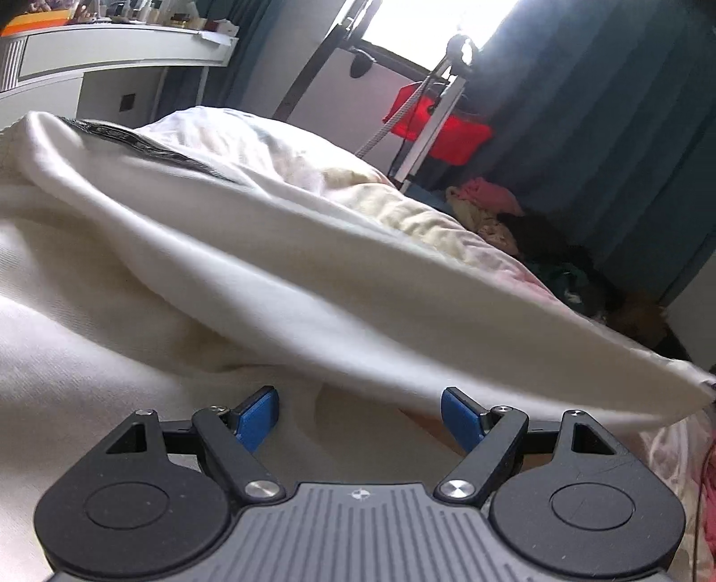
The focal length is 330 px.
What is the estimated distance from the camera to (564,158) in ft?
3.63

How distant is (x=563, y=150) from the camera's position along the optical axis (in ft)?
3.58

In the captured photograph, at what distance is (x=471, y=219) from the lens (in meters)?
1.10

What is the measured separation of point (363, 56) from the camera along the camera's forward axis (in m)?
1.19

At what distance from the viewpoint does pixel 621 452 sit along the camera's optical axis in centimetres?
6.3

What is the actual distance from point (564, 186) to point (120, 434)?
155.4cm

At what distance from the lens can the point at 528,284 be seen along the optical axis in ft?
1.66

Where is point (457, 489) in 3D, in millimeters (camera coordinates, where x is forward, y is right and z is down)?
(61, 20, 37)

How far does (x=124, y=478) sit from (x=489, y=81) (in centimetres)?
149.3

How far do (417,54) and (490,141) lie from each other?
1.961 feet

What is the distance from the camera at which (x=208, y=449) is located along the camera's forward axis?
7.6 cm

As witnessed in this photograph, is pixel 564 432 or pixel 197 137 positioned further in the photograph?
pixel 197 137

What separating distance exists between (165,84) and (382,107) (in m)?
1.17

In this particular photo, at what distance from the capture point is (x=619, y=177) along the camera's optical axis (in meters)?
1.05

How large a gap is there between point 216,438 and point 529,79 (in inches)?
59.54

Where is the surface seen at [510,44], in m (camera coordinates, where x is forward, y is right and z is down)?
(0.921, 0.605, -1.079)

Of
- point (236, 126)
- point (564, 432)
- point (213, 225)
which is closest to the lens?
point (564, 432)

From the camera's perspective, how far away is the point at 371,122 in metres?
1.33

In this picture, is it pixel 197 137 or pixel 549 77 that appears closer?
pixel 197 137

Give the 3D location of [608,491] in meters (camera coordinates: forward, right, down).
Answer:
(0.049, 0.053, 0.038)

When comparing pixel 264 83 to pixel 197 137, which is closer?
pixel 197 137

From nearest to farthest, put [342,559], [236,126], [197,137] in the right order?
[342,559]
[197,137]
[236,126]

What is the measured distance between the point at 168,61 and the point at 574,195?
1742 mm
